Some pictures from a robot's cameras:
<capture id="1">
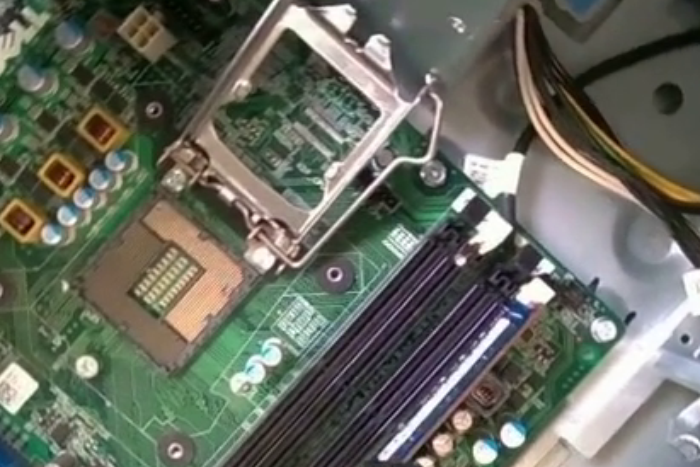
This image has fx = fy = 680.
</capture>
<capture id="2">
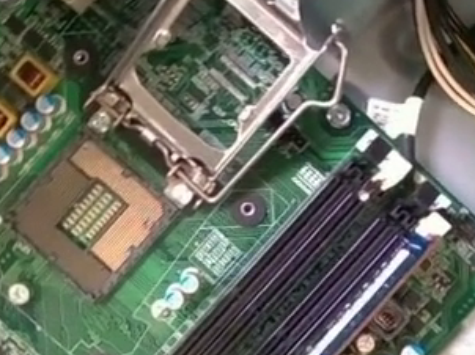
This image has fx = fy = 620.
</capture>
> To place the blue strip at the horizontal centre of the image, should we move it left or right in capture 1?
Left
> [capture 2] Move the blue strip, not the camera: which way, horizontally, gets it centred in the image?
Left
